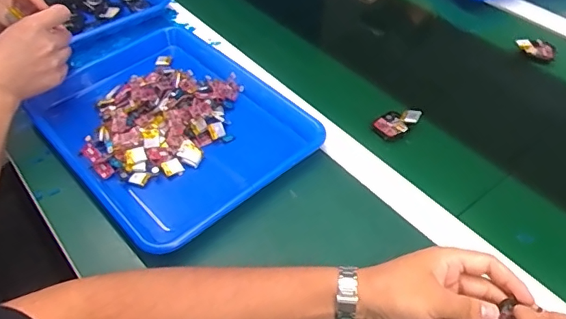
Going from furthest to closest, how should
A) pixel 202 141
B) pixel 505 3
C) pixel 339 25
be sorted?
pixel 339 25 > pixel 505 3 > pixel 202 141

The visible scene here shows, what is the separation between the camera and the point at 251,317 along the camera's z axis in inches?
15.78

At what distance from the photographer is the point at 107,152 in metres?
0.57

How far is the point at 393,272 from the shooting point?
40.4 centimetres

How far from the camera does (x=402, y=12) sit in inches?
54.36

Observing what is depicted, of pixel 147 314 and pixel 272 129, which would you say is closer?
pixel 147 314

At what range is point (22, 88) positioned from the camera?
1.817 ft

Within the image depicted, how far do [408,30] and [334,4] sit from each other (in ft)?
0.83

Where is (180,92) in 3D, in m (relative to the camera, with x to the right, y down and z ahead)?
(-0.129, -0.084, 0.624)

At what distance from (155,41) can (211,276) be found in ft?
1.37

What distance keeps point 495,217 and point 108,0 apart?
2.132 feet

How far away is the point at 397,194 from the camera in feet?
1.80

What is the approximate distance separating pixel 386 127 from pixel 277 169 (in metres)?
0.16

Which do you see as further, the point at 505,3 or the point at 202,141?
the point at 505,3

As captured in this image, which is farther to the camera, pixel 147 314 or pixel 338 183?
pixel 338 183

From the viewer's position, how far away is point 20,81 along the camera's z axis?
1.802 ft

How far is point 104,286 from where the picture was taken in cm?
39.7

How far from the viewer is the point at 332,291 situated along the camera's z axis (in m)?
0.40

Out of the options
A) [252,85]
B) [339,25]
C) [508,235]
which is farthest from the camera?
[339,25]

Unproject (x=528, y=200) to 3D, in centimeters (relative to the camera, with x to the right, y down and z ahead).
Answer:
(26.3, 4.4, 53.1)

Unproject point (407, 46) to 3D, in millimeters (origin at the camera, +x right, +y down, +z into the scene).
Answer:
(379, -343, 1505)

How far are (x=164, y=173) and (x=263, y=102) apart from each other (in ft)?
0.55

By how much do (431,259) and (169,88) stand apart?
1.244ft
